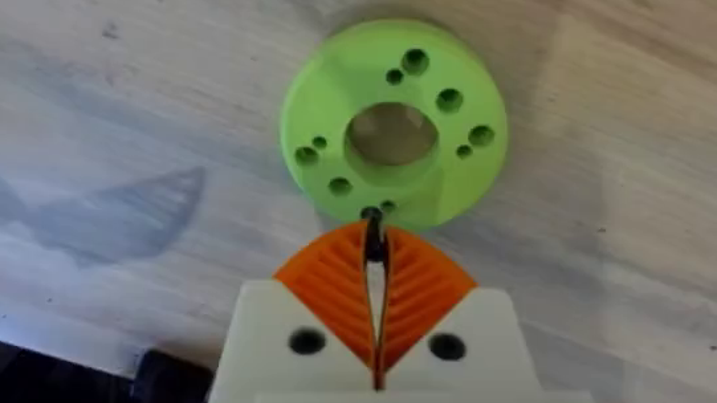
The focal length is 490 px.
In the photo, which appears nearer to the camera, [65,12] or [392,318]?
[392,318]

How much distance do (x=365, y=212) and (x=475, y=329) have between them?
0.081 metres

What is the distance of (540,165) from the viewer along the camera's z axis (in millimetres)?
210

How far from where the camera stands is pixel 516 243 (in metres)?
0.235

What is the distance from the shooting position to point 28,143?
0.749ft

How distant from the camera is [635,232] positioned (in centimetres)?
22.5

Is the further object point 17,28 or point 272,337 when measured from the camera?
point 17,28

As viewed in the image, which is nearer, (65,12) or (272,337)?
(272,337)

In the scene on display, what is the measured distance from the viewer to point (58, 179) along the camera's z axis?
0.239 metres

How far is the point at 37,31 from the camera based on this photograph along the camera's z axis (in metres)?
0.196

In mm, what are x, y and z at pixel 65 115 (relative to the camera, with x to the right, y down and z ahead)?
(-131, -38, 218)

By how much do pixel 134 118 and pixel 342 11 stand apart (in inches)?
4.14

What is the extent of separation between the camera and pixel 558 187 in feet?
0.706

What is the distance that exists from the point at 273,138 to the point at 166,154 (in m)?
0.053

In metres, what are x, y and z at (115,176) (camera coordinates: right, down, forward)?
(-0.117, -0.012, 0.235)

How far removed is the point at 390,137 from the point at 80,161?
148mm

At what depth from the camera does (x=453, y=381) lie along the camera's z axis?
0.127 metres
